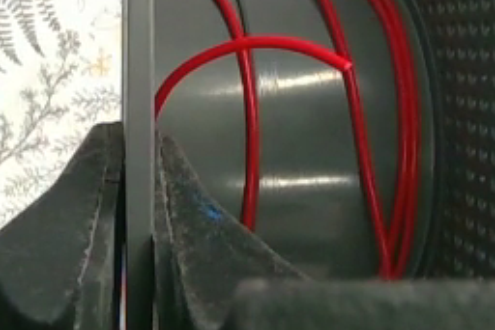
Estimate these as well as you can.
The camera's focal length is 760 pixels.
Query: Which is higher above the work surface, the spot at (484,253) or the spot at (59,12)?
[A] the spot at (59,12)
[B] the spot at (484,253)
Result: B
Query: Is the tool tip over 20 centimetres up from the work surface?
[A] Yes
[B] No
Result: A
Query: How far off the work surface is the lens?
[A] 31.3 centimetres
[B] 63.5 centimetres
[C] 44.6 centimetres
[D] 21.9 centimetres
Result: C
